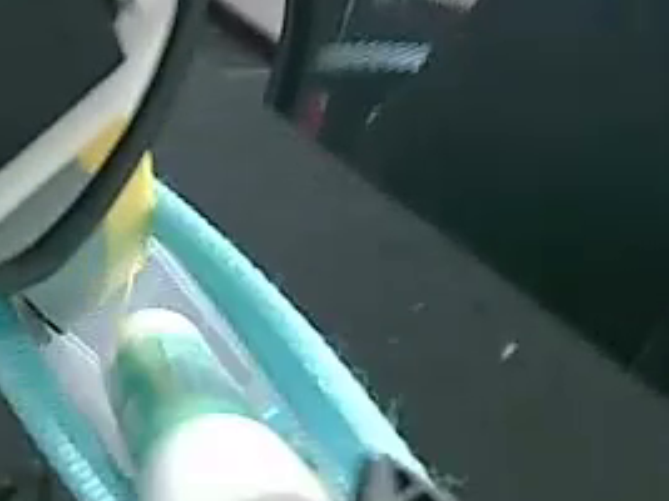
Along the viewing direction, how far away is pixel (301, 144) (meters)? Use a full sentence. The camera sees pixel (301, 144) at a depth of 0.543 m.
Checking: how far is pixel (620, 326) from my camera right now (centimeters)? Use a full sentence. From where the picture was taken, pixel (620, 326) is about 75.8 cm away.
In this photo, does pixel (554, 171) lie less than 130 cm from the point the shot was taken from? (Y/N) Y
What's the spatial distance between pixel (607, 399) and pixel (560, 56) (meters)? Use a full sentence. distance from pixel (607, 399) to pixel (560, 56) is roughly 0.326 m
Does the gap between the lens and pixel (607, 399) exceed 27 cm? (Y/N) Y
